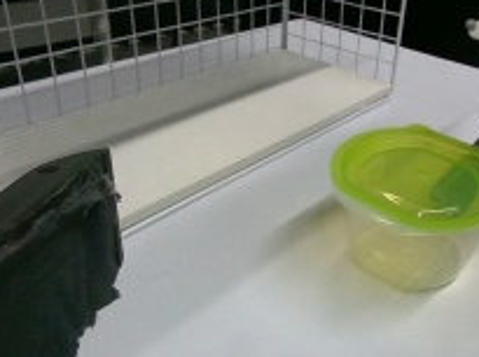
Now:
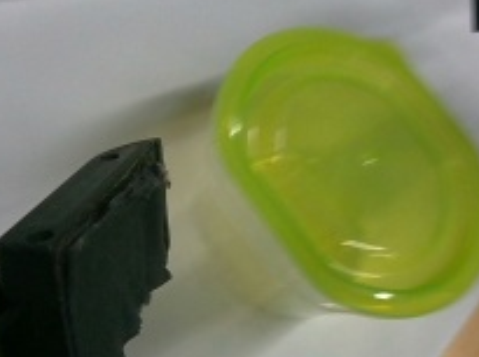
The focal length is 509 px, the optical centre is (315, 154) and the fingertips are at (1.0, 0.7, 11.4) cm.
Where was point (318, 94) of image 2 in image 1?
[384, 159]
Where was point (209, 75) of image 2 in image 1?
[324, 194]
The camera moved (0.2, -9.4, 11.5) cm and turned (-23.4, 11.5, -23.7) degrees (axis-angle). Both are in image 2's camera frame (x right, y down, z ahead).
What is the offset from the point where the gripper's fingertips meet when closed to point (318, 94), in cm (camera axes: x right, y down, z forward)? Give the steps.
Match in image 1: (384, 159)
Lens distortion: small
Without the rotation = (384, 159) rotated by (23.4, -11.5, 23.7) degrees = (321, -45)
Parallax in y = -45 - 94 = -139 px
Pixels from centre = -45 - 154 = -199 px
Depth = (focal length * move down - pixels from centre * move ahead) / parallax = (509 * (-9.4) - (-199) * 11.5) / (-139) = (-4784.6 - (-2288.5)) / (-139) = -2496.1 / (-139) = 18.0 cm
Right of the camera = (x - centre x) * depth / focal length = (318 - 315) * 18.0 / 509 = 0.1 cm
Down from the camera = (y - centre y) * depth / focal length = (94 - 154) * 18.0 / 509 = -2.1 cm
Offset = (right, down, depth) - fingertips = (0.1, -2.1, 18.0) - (1.0, 0.7, 11.4) = (-0.9, -2.8, 6.6) cm
Between the fingers? no
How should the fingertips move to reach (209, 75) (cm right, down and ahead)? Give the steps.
Match in image 1: (324, 194)
Lens distortion: small
Without the rotation = (324, 194) rotated by (23.4, -11.5, 23.7) degrees = (247, -38)
Parallax in y = -38 - 75 = -113 px
Pixels from centre = -38 - 154 = -192 px
Depth = (focal length * move down - pixels from centre * move ahead) / parallax = (509 * (-9.4) - (-192) * 11.5) / (-113) = (-4784.6 - (-2208)) / (-113) = -2576.6 / (-113) = 22.8 cm
Right of the camera = (x - centre x) * depth / focal length = (209 - 315) * 22.8 / 509 = -4.7 cm
Down from the camera = (y - centre y) * depth / focal length = (75 - 154) * 22.8 / 509 = -3.5 cm
Offset = (right, down, depth) - fingertips = (-4.7, -3.5, 22.8) - (1.0, 0.7, 11.4) = (-5.7, -4.2, 11.4) cm
Between the fingers? no
